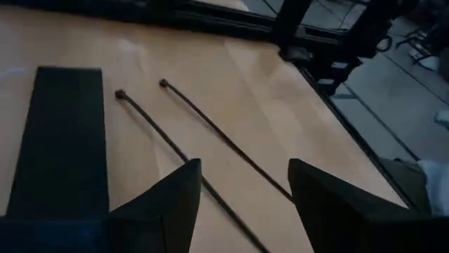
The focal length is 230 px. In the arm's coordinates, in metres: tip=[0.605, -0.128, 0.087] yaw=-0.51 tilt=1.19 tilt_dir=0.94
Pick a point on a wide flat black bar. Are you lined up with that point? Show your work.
Wide flat black bar: at (63, 140)
Spot straight below the gripper: (210, 231)
Offset right in the image: about -0.117 m
Offset up in the image: about 0.049 m
Image right, in the arm's axes = (cos(yaw), sin(yaw)) = (cos(-0.51), sin(-0.51)) = (0.873, -0.488)
Image up, in the arm's axes = (-sin(yaw), cos(yaw)) = (0.488, 0.873)
Move = offset right * image right + offset up * image up = -0.117 * (0.873, -0.488) + 0.049 * (0.488, 0.873) = (-0.078, 0.100) m
New position = tip + move = (0.605, -0.128) + (-0.078, 0.100) = (0.527, -0.028) m
Distance to move = sqrt((-0.078)^2 + 0.100^2) = 0.127 m
Lined up (within 0.02 m)? 0.127 >= 0.02, so no
